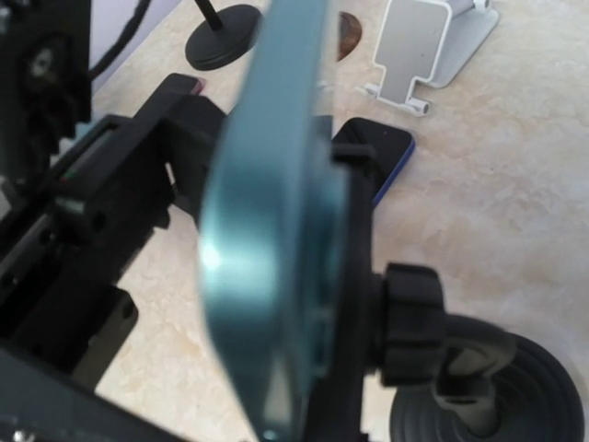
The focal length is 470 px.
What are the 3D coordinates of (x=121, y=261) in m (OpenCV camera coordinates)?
(-0.066, 0.016, 0.177)

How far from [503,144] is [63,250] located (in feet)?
1.033

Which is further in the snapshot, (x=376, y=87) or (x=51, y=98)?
(x=376, y=87)

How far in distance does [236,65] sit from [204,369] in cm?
35.6

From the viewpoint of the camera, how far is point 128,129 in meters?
0.169

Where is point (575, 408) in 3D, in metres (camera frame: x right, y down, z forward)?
(0.157, 0.103, 0.224)

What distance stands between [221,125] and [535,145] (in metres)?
0.262

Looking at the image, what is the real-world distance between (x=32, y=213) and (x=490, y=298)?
26.5 cm

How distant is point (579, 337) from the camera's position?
0.829 feet

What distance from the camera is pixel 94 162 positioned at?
0.518 ft

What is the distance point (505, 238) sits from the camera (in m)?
0.304

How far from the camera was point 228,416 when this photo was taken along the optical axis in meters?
0.324

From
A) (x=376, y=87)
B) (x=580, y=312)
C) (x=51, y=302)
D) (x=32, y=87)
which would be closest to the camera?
(x=32, y=87)

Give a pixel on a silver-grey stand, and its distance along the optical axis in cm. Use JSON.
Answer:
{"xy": [428, 47], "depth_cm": 36.6}

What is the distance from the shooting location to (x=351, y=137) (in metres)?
0.395

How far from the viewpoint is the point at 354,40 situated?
18.45 inches

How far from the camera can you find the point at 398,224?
0.346m

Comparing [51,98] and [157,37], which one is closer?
[51,98]
